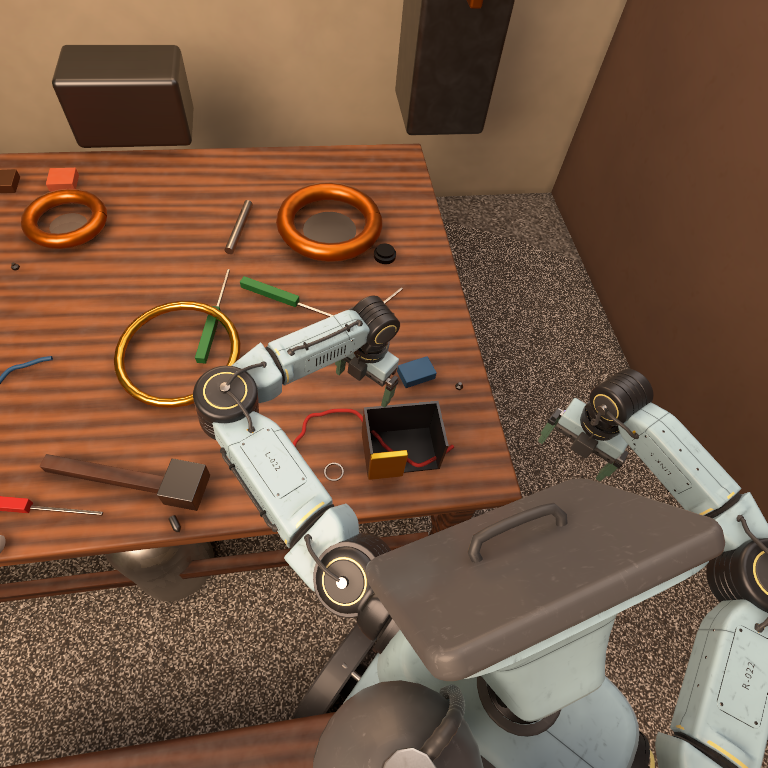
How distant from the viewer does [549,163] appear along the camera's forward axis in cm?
304.7

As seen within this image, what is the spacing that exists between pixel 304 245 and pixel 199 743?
131.3 centimetres

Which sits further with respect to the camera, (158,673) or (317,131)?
(317,131)

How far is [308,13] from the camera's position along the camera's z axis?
225.0 centimetres

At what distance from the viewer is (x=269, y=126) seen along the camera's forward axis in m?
2.632

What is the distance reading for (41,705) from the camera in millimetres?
1726

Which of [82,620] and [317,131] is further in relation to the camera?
[317,131]

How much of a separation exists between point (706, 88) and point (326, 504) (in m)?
2.088

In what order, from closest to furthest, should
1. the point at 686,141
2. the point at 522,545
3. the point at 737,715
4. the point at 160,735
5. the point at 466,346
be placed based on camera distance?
the point at 522,545, the point at 737,715, the point at 466,346, the point at 160,735, the point at 686,141

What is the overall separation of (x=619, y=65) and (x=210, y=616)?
2.777m

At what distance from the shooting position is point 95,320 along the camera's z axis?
1558mm

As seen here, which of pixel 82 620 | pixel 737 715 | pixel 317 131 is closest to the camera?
pixel 737 715

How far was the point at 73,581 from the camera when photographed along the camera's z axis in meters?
1.698

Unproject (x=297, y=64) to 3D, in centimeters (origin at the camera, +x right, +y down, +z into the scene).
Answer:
(-37.0, -136.7, 241.2)

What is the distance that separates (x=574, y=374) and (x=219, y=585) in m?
1.716

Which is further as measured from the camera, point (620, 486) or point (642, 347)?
point (642, 347)

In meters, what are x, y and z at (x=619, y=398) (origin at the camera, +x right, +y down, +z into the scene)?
(0.346, 0.021, 0.827)

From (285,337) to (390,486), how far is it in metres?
0.572

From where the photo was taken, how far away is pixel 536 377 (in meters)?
2.522

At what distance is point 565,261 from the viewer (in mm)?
2930

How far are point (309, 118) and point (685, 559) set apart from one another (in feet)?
8.665

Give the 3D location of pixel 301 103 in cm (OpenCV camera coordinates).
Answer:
(-37.5, -127.4, 256.1)

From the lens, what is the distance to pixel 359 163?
2.007 meters
